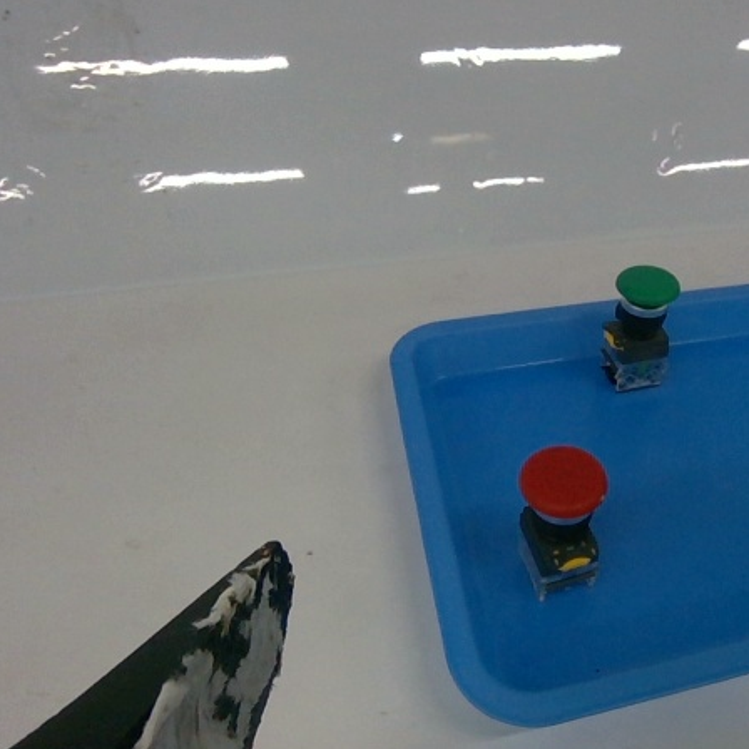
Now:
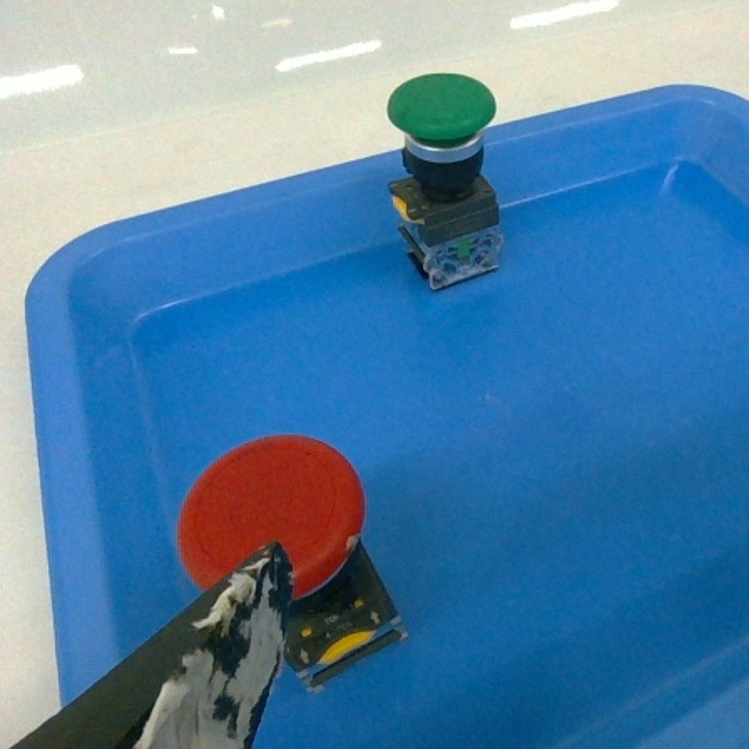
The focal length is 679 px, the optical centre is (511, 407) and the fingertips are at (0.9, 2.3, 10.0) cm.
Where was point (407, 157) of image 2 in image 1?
[619, 310]
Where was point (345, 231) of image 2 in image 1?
[560, 347]
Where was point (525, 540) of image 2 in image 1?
[666, 546]
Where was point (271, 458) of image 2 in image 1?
[562, 456]
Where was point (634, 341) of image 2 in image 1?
[746, 442]
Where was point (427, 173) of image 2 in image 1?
[631, 321]
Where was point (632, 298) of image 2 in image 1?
out of view
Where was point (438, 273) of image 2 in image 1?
[623, 381]
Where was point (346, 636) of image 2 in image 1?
[577, 558]
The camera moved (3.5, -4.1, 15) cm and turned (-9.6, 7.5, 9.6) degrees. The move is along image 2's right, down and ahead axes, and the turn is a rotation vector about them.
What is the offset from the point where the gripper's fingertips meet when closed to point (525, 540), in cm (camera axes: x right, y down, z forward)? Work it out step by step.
In image 1: (666, 546)
Lens distortion: small
Without the rotation = (666, 546) rotated by (9.6, -7.5, -9.6) degrees = (584, 410)
Parallax in y = 410 - 540 = -130 px
Pixels from centre = 410 - 407 = 3 px
Depth = (focal length * move down - pixels from centre * move ahead) / parallax = (679 * (-4.1) - 3 * 15) / (-130) = (-2783.9 - 45) / (-130) = -2828.9 / (-130) = 21.8 cm
Right of the camera = (x - centre x) * depth / focal length = (525 - 511) * 21.8 / 679 = 0.4 cm
Down from the camera = (y - centre y) * depth / focal length = (540 - 407) * 21.8 / 679 = 4.3 cm
From the fingertips = (right, down, depth) - fingertips = (0.4, 4.3, 21.8) - (0.9, 2.3, 10.0) = (-0.5, 2.0, 11.8) cm
Would closing now pinch that exact spot? no
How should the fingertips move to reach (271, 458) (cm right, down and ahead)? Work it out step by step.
In image 1: (562, 456)
Lens distortion: small
Without the rotation = (562, 456) rotated by (9.6, -7.5, -9.6) degrees = (471, 341)
Parallax in x = 471 - 271 = 200 px
Pixels from centre = 471 - 511 = -40 px
Depth = (focal length * move right - pixels from centre * move ahead) / parallax = (679 * 3.5 - (-40) * 15) / 200 = (2376.5 - (-600)) / 200 = 2976.5 / 200 = 14.9 cm
Right of the camera = (x - centre x) * depth / focal length = (271 - 511) * 14.9 / 679 = -5.3 cm
Down from the camera = (y - centre y) * depth / focal length = (458 - 407) * 14.9 / 679 = 1.1 cm
From the fingertips = (right, down, depth) - fingertips = (-5.3, 1.1, 14.9) - (0.9, 2.3, 10.0) = (-6.2, -1.2, 4.9) cm
Would closing now pinch that exact spot? no
